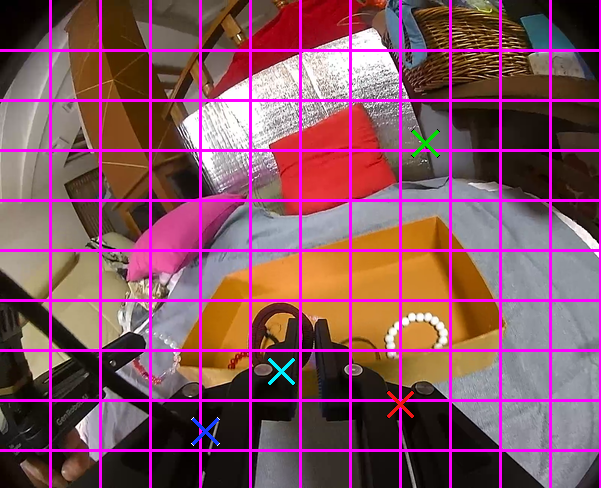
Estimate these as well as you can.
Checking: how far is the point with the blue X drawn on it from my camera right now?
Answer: around 0.055 m
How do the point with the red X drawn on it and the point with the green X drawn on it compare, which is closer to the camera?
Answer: the point with the red X drawn on it
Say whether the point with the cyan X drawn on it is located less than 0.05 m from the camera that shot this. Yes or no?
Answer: no
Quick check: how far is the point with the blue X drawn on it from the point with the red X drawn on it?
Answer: around 0.066 m
